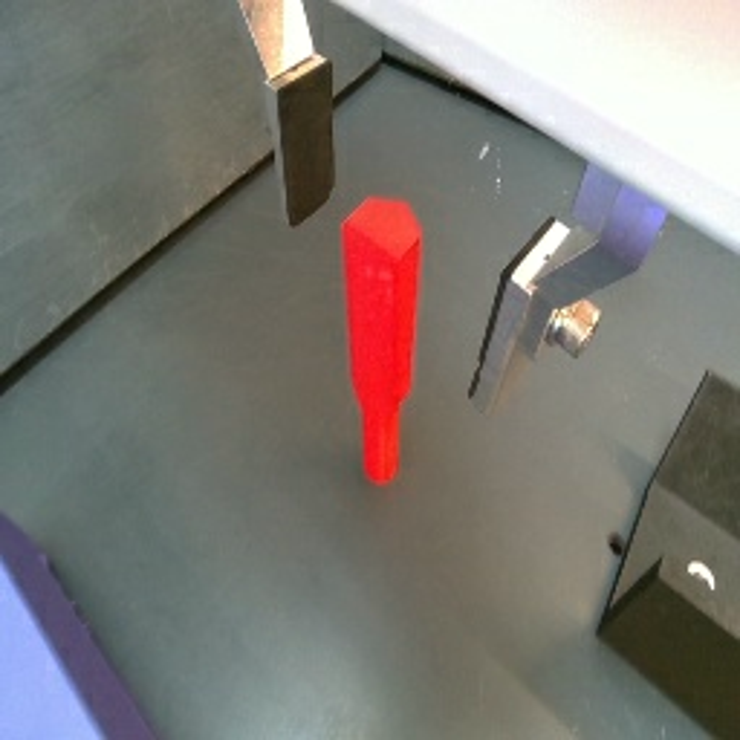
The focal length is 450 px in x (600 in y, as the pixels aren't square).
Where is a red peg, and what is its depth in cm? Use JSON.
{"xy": [383, 244], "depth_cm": 12.3}
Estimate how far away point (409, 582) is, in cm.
18.1
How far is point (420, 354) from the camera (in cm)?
23.6
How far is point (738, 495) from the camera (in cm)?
17.6
